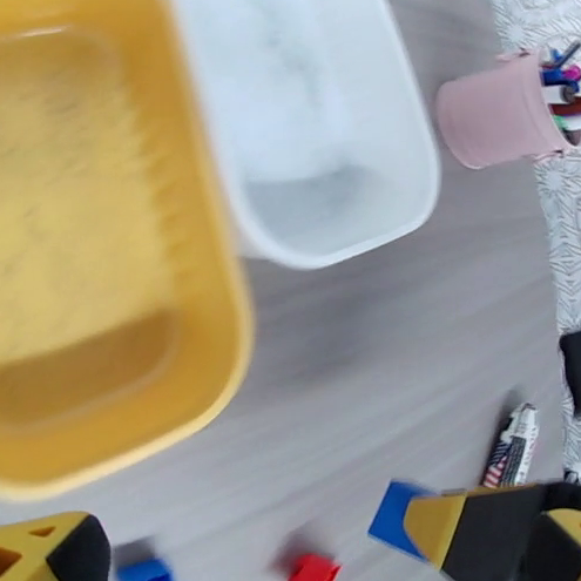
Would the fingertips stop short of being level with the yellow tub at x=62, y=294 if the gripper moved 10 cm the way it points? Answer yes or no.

yes

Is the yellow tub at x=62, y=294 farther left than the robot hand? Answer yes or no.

yes

